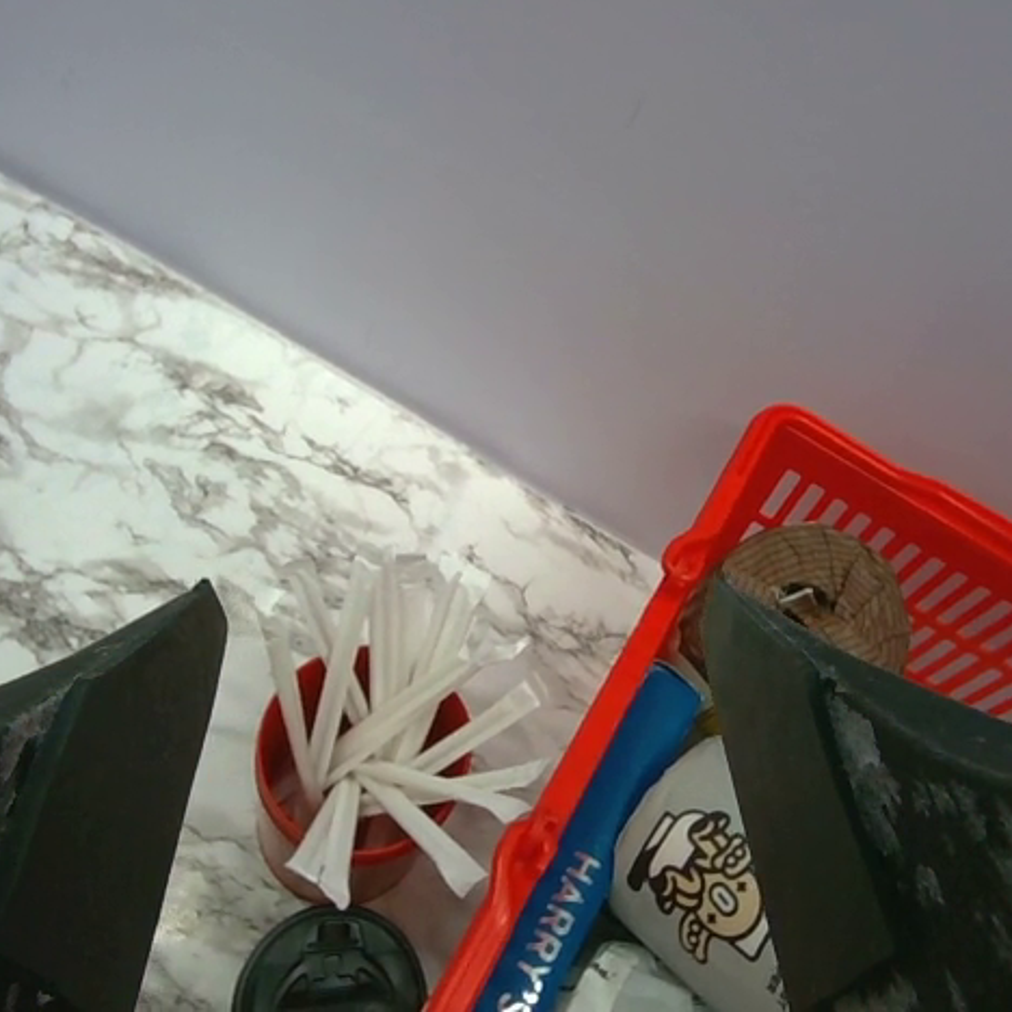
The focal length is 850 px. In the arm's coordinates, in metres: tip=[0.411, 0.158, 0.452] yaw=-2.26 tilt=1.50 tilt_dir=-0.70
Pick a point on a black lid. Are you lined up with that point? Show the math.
Black lid: at (331, 959)
Going straight down, the gripper lands at: (340, 890)
Gap right in the picture ~ 0.004 m
Gap up in the picture ~ -0.013 m
Picture right, in the arm's axes = (cos(yaw), sin(yaw)) = (cos(-2.26), sin(-2.26)) = (-0.636, -0.772)
Picture up, in the arm's axes = (-sin(yaw), cos(yaw)) = (0.772, -0.636)
Move = gap right * picture right + gap up * picture up = 0.004 * (-0.636, -0.772) + (-0.013) * (0.772, -0.636) = (-0.013, 0.005) m
Target = tip + move = (0.411, 0.158) + (-0.013, 0.005) = (0.398, 0.163) m
Length of the move = sqrt((-0.013)**2 + 0.005**2) = 0.014 m
Lined up (within 0.02 m)? 0.014 < 0.02, so yes
